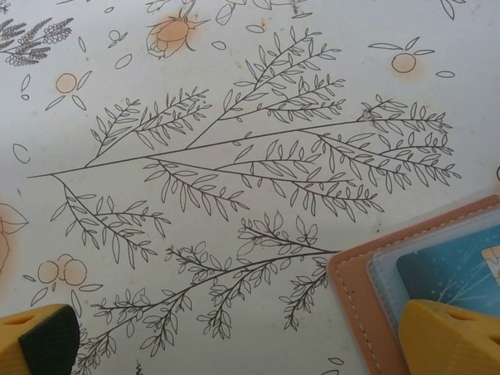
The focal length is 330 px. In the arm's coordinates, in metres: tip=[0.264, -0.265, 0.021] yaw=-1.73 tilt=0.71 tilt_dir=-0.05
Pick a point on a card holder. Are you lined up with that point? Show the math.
Card holder: pixel (370, 325)
Going straight down, the gripper lands at: (242, 314)
Error right in the image ~ 0.039 m
Error up in the image ~ -0.003 m
Image right, in the arm's axes = (cos(yaw), sin(yaw)) = (cos(-1.73), sin(-1.73)) = (-0.159, -0.987)
Image up, in the arm's axes = (-sin(yaw), cos(yaw)) = (0.987, -0.159)
Move = error right * image right + error up * image up = 0.039 * (-0.159, -0.987) + (-0.003) * (0.987, -0.159) = (-0.009, -0.038) m
Goal = tip + move = (0.264, -0.265) + (-0.009, -0.038) = (0.255, -0.303) m
Distance to move = sqrt((-0.009)**2 + (-0.038)**2) = 0.039 m
Lined up (within 0.02 m)? 0.039 >= 0.02, so no
